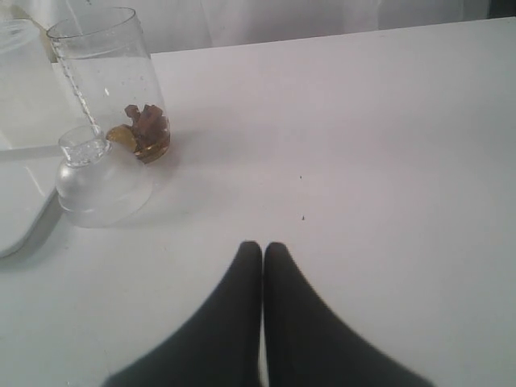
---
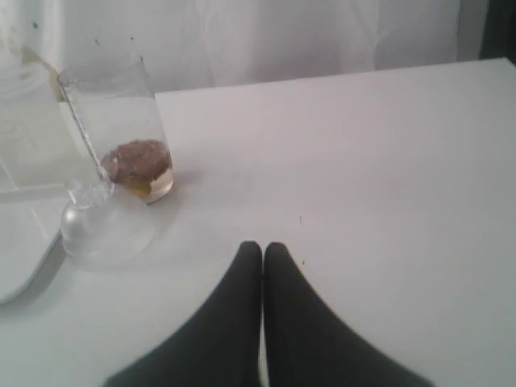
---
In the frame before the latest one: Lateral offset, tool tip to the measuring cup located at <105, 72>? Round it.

15 cm to the left.

